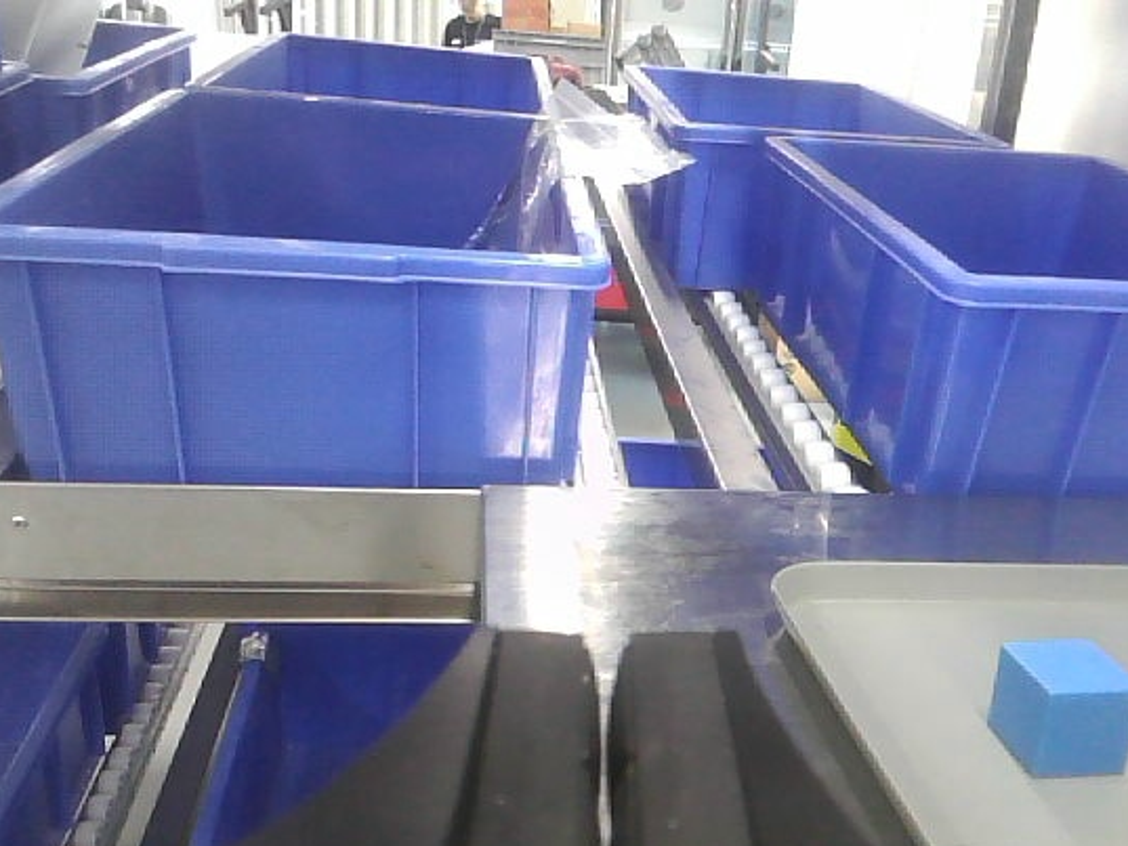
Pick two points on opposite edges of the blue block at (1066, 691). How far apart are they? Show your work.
True size ≈ 5.0 cm
Edge pixels: (1066, 639), (1066, 777)
Size in pixels = 777 − 639 = 138 px
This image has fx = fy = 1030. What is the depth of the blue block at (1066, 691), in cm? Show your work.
Depth = focal length × true size / size in pixels = 1030 × 5.0 / 138 = 37.3 cm
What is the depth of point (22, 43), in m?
1.060
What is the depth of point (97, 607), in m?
0.640
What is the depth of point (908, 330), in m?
0.672
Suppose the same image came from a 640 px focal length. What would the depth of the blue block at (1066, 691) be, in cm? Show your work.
Depth = focal length × true size / size in pixels = 640 × 5.0 / 138 = 23.2 cm
